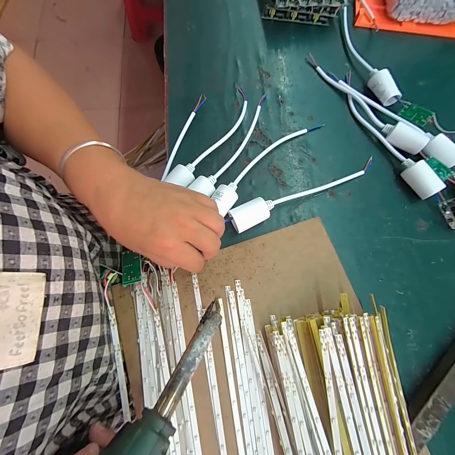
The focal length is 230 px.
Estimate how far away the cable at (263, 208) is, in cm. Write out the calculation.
Opposite edges: (232, 223), (372, 156)
True size ≈ 19.3 cm
Apparent size = sqrt((372 - 232)^2 + (223 - 156)^2) = 155 px
Depth = focal length * true size / apparent size = 230 * 19.3 / 155 = 28.6 cm
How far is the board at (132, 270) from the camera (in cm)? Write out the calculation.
Opposite edges: (129, 250), (130, 284)
True size ≈ 3.8 cm
Apparent size = sqrt((130 - 129)^2 + (284 - 250)^2) = 34 px
Depth = focal length * true size / apparent size = 230 * 3.8 / 34 = 25.7 cm
